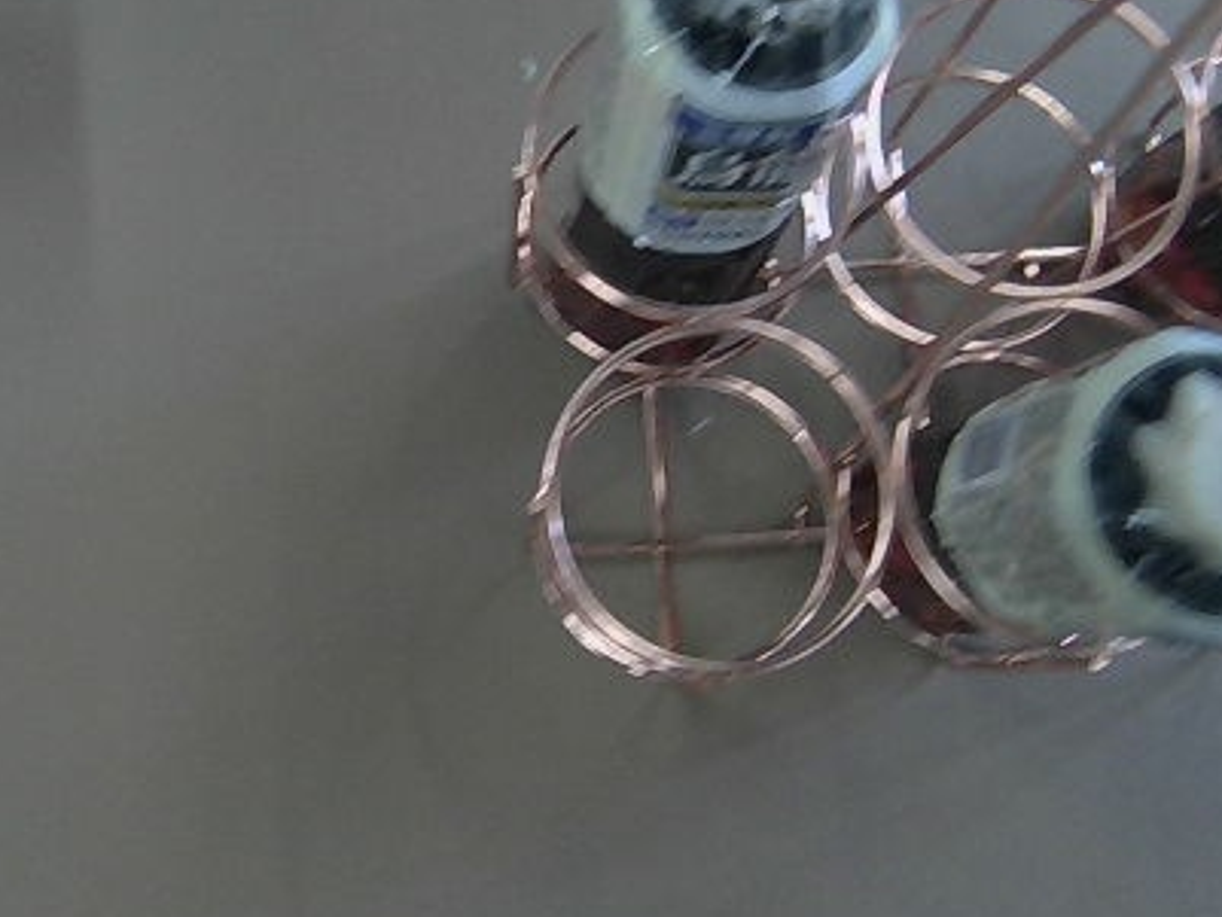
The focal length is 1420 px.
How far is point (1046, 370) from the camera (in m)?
0.464
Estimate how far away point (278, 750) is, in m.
0.444
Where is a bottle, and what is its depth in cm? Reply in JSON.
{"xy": [1177, 492], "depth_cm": 27.2}
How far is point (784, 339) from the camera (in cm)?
44.5
